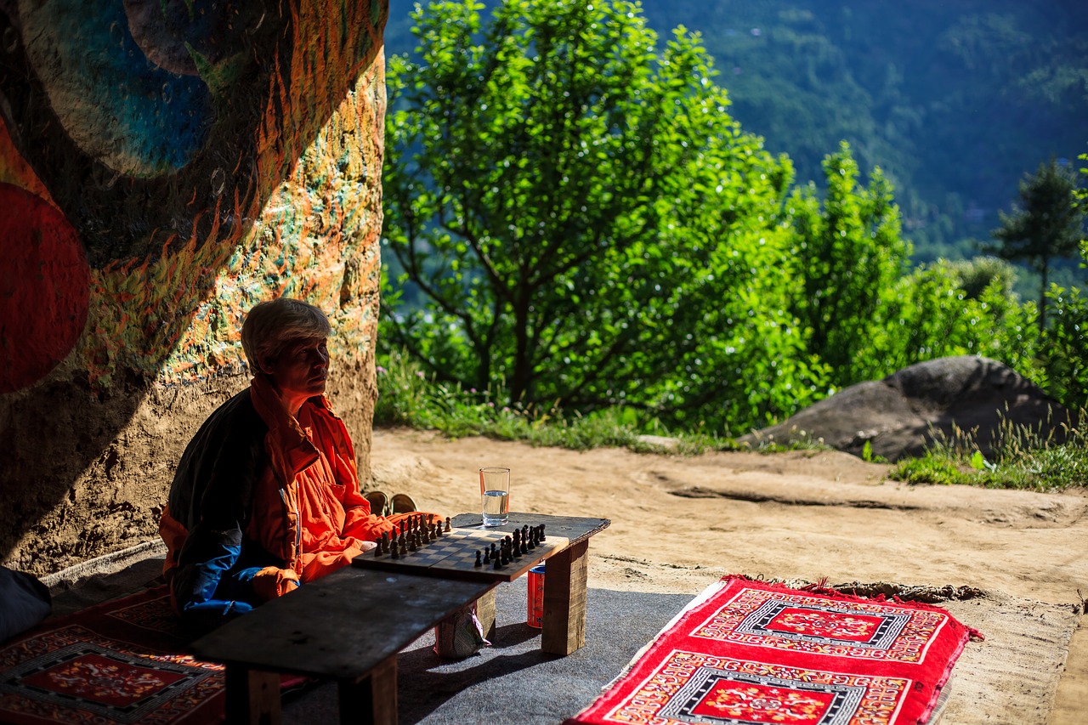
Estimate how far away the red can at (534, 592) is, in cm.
406.2
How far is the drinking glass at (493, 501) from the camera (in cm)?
366.6
